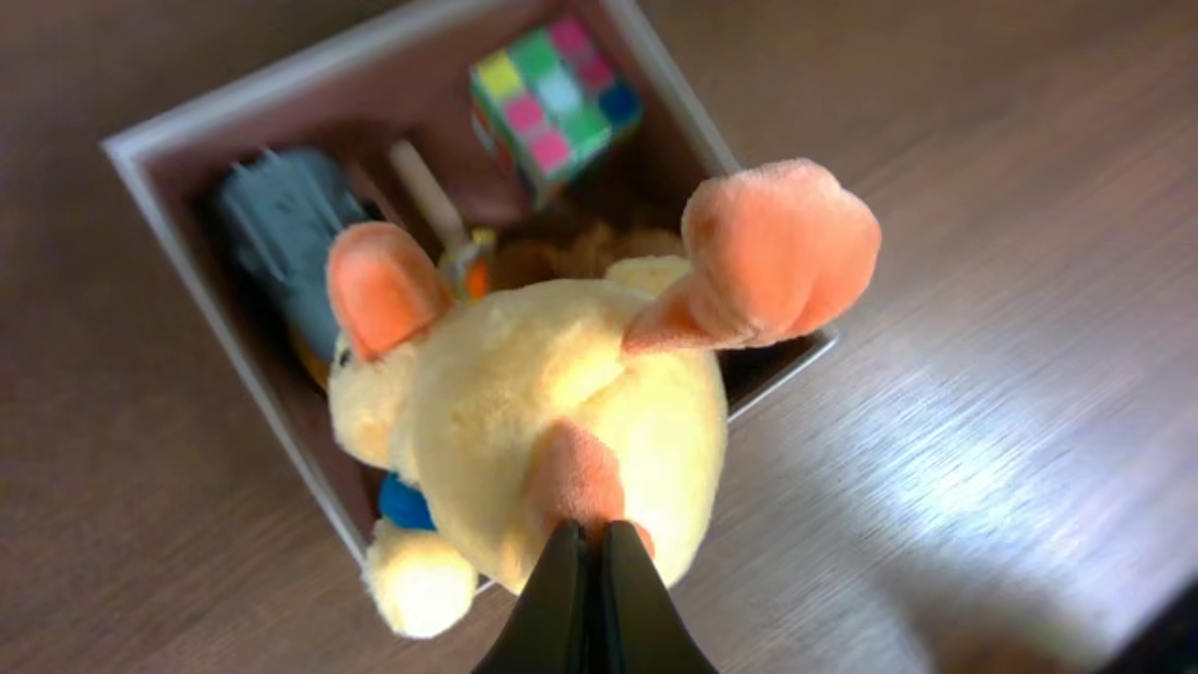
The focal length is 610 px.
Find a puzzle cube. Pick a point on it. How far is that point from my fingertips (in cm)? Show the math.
Where the fingertips would meet: at (596, 554), depth ≈ 9.5 cm
Puzzle cube: at (555, 100), depth ≈ 27.1 cm
Forward = object depth − fingertip depth = 27.1 − 9.5 = 17.6 cm
Right of the fingertips ≈ -2.0 cm
Down from the fingertips ≈ -14.1 cm
Total distance = √(forward² + right² + down²) = √(17.6² + (-2.0)² + (-14.1)²) = 22.6 cm
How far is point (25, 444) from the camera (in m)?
0.270
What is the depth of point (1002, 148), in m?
0.387
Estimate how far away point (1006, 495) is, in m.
0.356
